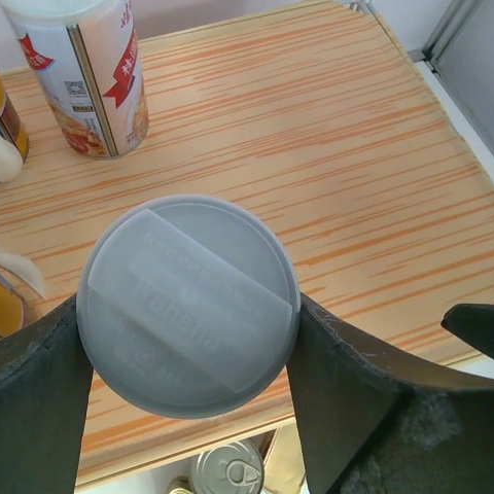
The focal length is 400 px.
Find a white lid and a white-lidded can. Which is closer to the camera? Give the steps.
White lid: at (189, 297), depth ~ 11.5 cm
White-lidded can: at (80, 45), depth ~ 20.0 cm
Comparison: 11.5 < 20.0
Closer to the camera: white lid
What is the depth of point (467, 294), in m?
0.24
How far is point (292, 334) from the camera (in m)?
0.12
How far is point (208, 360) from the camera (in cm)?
11.4
